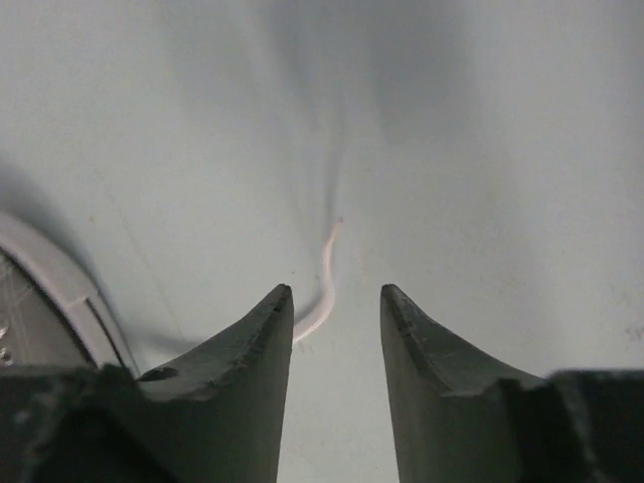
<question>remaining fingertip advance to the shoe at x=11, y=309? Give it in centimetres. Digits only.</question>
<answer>3.1</answer>
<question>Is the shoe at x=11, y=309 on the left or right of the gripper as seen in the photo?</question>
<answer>left</answer>
